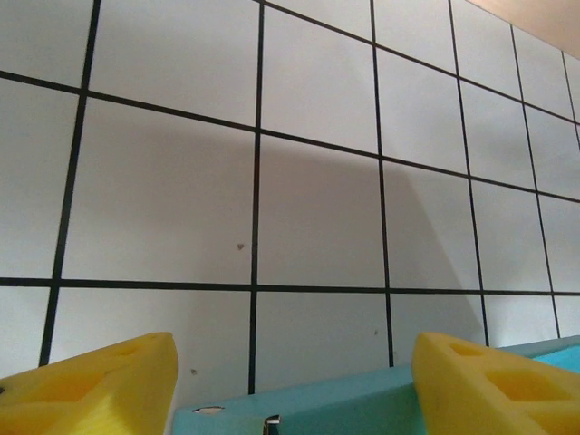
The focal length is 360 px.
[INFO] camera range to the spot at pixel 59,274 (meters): 0.169
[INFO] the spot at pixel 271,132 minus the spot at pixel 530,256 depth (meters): -0.097
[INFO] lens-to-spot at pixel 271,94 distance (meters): 0.241
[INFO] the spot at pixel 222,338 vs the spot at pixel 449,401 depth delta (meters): 0.123
